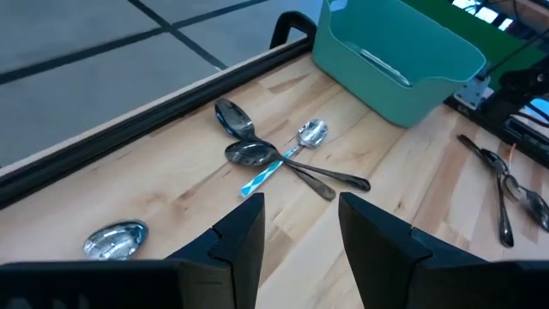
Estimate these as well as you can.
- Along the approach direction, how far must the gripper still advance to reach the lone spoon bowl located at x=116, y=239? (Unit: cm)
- Estimated 12.4cm.
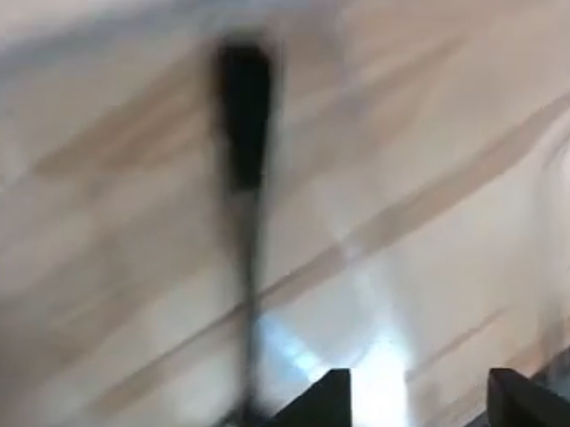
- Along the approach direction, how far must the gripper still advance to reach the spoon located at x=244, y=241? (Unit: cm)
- Estimated 10.2cm.
